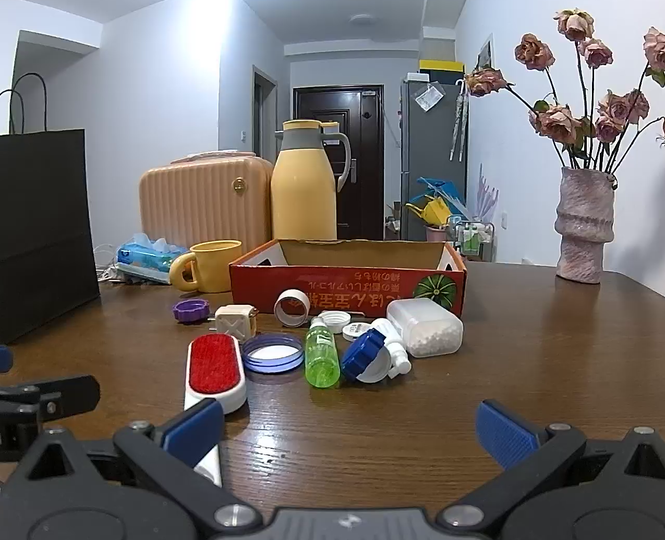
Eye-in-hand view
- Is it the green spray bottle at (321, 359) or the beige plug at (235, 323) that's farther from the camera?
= beige plug
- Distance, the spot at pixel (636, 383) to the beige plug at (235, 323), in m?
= 0.467
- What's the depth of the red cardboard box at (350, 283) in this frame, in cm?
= 51.4
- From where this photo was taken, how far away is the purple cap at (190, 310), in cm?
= 51.9
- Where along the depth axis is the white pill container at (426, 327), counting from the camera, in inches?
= 15.7
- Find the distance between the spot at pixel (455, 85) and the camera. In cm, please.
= 297.1
